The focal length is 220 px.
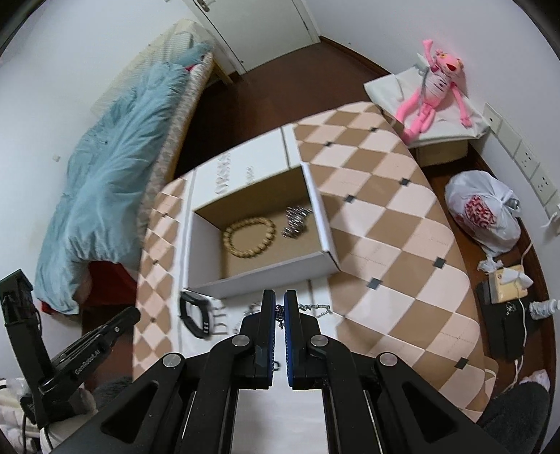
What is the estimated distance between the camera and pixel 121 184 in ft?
1.627

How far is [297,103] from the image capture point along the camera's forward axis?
4.108 feet

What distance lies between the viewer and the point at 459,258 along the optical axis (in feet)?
0.646

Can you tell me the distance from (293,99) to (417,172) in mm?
1281

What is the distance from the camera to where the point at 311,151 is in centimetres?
36.5

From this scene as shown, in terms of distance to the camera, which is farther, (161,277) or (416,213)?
(161,277)

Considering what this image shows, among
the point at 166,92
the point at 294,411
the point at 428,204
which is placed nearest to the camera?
the point at 294,411

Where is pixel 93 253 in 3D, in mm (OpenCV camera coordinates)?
(-482, 59, 426)

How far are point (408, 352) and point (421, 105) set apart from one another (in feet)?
2.596

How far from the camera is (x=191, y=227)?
0.974 ft

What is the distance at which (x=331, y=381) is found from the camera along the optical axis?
2.05 inches

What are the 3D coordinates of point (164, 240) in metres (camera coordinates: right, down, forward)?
(-0.245, 0.026, 0.431)

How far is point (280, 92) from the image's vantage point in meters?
1.408

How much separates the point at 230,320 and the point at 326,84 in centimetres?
149.2

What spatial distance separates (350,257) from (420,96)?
0.725m

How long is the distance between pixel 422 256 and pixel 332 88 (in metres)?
1.358

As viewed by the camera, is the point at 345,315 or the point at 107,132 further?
the point at 107,132

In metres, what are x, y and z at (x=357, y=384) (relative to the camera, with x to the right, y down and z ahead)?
(0.023, 0.045, 0.049)

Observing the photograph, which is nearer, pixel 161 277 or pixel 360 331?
pixel 360 331

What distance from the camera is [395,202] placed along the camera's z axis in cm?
26.3

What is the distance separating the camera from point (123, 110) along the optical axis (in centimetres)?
131.9

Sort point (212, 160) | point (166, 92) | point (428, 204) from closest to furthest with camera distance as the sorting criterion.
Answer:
point (428, 204) < point (212, 160) < point (166, 92)

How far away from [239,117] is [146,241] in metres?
1.293
